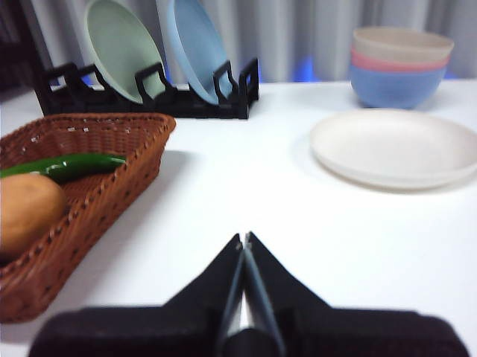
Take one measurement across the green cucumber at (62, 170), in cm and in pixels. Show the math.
True size ≈ 3.1 cm
Endpoints: (60, 155), (65, 182)
Apparent size = √((65 − 60)² + (182 − 155)²) = 27 px
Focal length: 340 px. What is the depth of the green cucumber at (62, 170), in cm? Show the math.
Distance from the camera = focal length × true size / apparent size = 340 × 3.1 / 27 = 39.0 cm
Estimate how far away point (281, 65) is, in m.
0.770
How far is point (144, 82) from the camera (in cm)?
64.2
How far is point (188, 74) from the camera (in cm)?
53.3
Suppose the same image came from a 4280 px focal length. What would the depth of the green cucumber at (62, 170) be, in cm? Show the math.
Distance from the camera = focal length × true size / apparent size = 4280 × 3.1 / 27 = 491.4 cm
